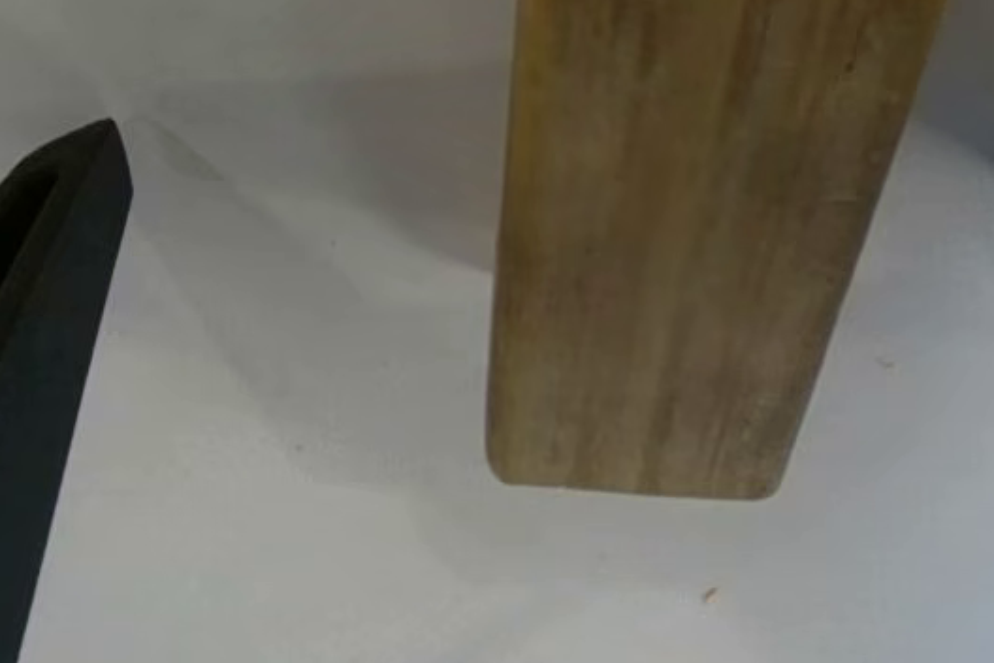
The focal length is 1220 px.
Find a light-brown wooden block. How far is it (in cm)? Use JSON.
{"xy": [701, 142], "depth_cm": 9.0}
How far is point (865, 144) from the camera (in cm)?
9.0
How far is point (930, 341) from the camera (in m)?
0.15
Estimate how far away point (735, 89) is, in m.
0.09
